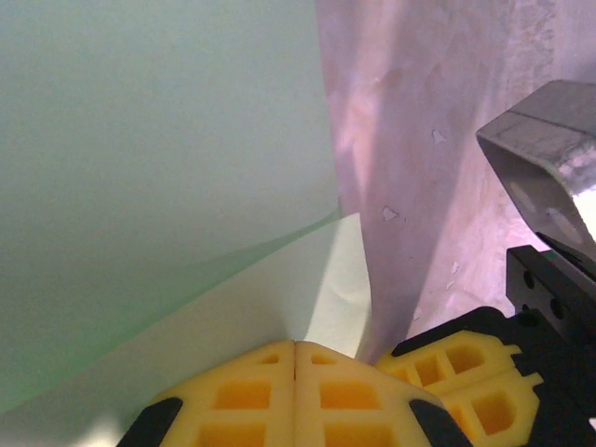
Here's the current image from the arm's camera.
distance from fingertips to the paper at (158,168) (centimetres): 5.8
